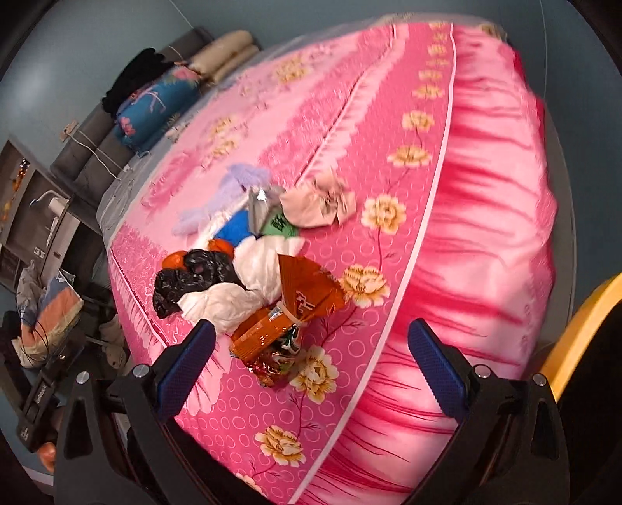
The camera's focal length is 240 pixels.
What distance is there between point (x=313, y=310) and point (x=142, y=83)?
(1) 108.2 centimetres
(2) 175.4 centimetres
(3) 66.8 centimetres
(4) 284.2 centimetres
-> 2
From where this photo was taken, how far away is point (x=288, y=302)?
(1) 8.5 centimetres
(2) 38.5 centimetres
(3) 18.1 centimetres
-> 3
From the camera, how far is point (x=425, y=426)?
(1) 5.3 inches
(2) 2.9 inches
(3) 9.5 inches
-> 1
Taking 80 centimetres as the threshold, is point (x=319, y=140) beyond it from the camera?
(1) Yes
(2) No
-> 2
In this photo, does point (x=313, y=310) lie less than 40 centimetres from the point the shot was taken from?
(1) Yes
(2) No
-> 1
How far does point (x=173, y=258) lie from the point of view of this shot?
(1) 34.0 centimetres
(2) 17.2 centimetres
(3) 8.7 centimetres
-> 1
